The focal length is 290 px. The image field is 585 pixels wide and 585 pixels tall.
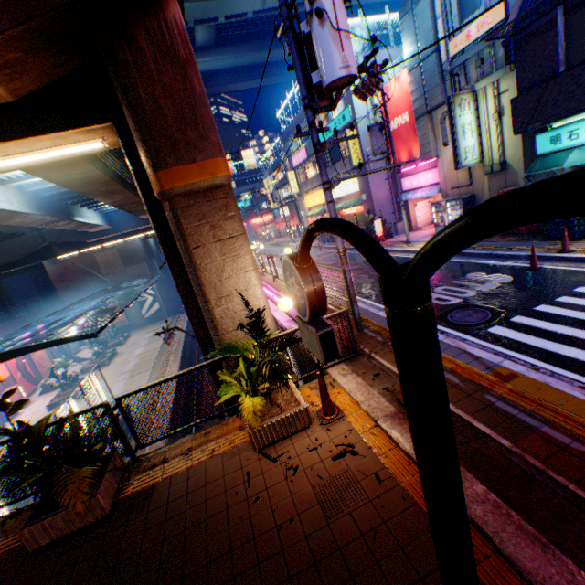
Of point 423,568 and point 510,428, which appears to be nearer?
point 423,568

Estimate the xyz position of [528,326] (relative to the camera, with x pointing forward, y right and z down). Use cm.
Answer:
(679, 548, 80)

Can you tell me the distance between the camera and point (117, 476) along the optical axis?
4875mm

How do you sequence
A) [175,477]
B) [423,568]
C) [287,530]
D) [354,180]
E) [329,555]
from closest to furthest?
1. [423,568]
2. [329,555]
3. [287,530]
4. [175,477]
5. [354,180]

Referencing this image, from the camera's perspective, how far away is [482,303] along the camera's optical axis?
856cm

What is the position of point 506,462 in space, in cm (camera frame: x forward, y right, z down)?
(365, 268, 212)

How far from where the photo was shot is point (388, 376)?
19.6 ft

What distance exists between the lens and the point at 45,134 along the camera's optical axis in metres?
5.62

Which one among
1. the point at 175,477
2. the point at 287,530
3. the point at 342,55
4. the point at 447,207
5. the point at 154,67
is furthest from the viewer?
the point at 447,207

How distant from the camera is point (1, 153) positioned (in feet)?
19.1

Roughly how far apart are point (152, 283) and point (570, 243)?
35.5m

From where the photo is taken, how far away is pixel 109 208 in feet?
94.0

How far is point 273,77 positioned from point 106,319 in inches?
1744

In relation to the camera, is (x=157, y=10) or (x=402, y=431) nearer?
(x=402, y=431)

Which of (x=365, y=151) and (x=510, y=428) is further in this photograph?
(x=365, y=151)

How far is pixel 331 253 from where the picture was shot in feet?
80.6

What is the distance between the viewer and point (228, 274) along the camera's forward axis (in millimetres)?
6293

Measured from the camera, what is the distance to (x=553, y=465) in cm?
354

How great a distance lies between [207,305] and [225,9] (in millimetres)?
33897

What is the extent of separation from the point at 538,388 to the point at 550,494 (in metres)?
2.01

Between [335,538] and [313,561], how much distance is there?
0.31 m

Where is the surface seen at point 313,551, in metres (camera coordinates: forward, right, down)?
(3.20, 0.24, 2.84)

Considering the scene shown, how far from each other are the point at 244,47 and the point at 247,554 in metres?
48.5
